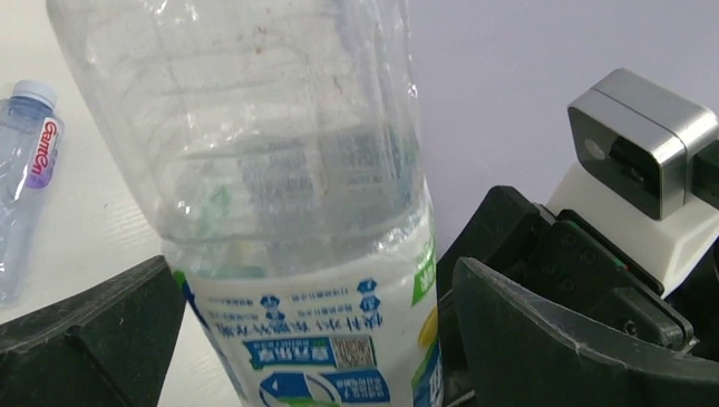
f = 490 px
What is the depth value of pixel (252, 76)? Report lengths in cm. about 9.3 cm
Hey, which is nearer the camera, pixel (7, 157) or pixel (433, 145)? pixel (7, 157)
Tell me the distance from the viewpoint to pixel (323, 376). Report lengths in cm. about 12.3 cm
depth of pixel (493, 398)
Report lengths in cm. about 11.2 cm
